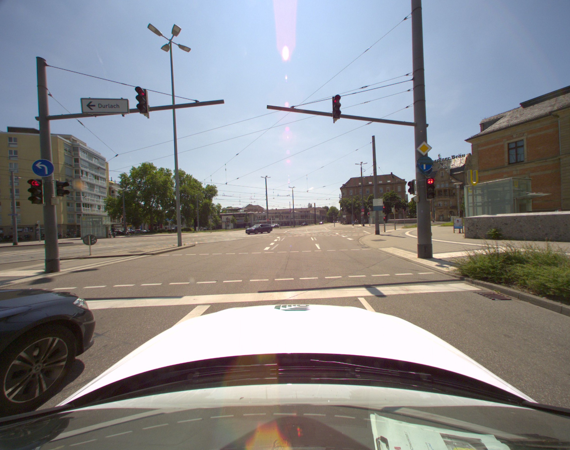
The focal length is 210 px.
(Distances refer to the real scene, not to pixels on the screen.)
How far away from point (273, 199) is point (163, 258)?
2519 centimetres

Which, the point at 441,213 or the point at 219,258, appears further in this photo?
the point at 441,213

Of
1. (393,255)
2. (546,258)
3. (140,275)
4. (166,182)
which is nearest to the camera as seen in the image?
(546,258)

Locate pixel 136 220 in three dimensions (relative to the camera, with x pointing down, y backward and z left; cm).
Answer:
(-90, -5320, 3803)

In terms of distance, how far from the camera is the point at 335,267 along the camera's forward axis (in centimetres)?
720

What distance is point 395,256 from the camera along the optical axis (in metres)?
9.45

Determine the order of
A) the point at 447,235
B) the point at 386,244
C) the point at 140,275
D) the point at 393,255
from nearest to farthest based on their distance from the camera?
the point at 140,275
the point at 393,255
the point at 386,244
the point at 447,235

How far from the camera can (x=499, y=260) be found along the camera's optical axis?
5276 millimetres

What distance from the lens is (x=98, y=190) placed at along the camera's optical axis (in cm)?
5956

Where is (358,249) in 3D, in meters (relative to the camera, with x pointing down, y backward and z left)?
(1.42, -11.79, -3.82)

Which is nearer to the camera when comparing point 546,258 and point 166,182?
point 546,258

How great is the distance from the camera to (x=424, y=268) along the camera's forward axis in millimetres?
6786

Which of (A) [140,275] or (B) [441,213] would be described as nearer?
(A) [140,275]

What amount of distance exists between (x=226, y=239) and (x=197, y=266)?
46.9 feet

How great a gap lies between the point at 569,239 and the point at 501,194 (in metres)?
9.99

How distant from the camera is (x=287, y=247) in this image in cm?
1397

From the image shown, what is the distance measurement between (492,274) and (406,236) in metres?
13.5

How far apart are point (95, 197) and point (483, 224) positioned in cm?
7925

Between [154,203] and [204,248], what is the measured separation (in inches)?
2669

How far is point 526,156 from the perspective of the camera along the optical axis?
2271 cm

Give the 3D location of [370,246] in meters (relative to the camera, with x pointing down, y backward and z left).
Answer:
(1.42, -13.62, -5.23)

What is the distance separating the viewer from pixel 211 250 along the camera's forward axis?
43.6 feet

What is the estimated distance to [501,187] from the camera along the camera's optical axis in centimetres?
1783
